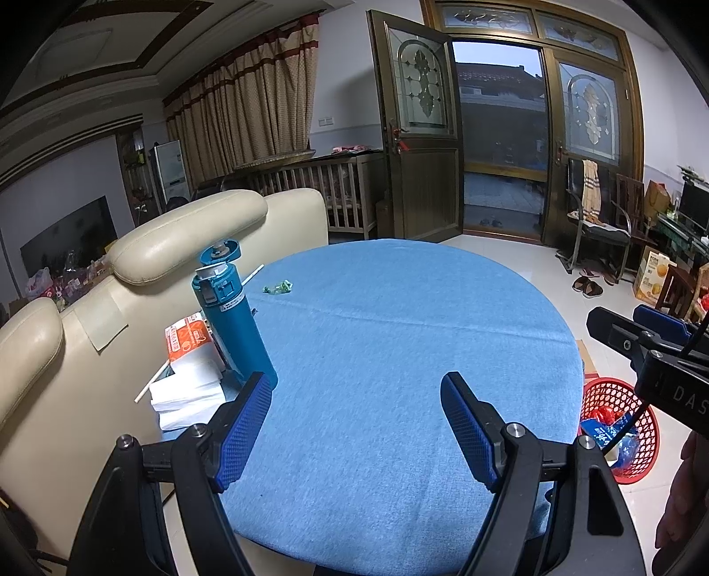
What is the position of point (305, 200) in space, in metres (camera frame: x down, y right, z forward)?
(-0.418, -0.191, 1.032)

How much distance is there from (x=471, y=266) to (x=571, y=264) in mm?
1944

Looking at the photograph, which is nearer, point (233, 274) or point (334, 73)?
point (233, 274)

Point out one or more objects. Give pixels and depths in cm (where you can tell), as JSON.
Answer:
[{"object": "orange-white box", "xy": [188, 339], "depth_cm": 39.7}, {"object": "crumpled green wrapper", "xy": [277, 288], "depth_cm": 68.4}, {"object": "teal bottle", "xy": [233, 319], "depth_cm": 30.6}, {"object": "round blue table", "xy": [399, 332], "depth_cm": 50.1}, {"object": "red mesh basket", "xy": [621, 425]}, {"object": "white straw", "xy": [253, 274], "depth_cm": 77.4}]

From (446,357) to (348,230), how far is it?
2150mm

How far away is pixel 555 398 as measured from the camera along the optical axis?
315 millimetres

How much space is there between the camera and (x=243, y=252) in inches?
29.78

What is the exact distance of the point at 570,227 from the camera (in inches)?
80.18

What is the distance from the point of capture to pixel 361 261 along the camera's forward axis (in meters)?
0.786

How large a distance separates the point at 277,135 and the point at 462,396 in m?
3.426

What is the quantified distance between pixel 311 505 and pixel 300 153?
2956mm

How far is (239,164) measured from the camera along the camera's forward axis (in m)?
2.998

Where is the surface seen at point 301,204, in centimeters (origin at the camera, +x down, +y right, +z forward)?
(-38.5, -20.2, 100.1)

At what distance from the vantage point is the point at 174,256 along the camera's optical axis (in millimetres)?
512

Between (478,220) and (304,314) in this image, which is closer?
(304,314)

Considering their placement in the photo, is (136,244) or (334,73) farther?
(334,73)

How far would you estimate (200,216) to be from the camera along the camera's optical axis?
58.4cm

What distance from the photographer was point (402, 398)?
0.373 meters
